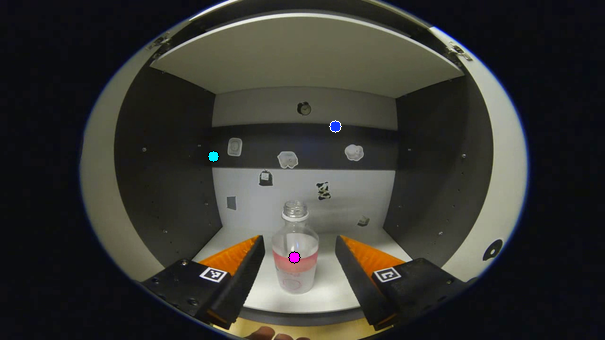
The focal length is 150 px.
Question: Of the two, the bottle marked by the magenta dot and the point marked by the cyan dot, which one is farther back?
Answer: the point marked by the cyan dot

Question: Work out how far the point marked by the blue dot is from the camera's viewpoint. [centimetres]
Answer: approximately 31.5cm

